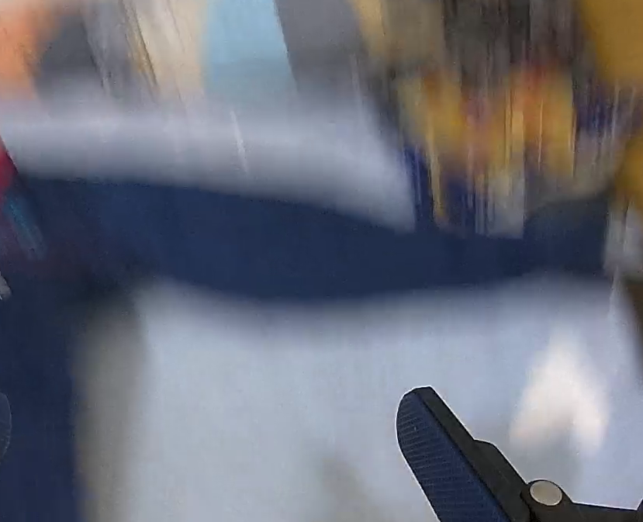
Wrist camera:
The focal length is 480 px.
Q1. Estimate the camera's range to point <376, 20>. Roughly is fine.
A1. Roughly 23 inches

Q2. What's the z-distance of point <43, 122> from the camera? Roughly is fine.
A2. Roughly 22 inches

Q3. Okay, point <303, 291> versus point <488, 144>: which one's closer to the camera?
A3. Point <303, 291>

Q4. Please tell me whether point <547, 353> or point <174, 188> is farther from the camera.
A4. Point <174, 188>

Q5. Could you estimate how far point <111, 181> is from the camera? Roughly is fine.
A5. Roughly 19 inches

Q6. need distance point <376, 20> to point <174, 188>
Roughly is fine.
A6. Roughly 14 inches

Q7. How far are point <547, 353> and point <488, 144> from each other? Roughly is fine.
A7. Roughly 9 inches

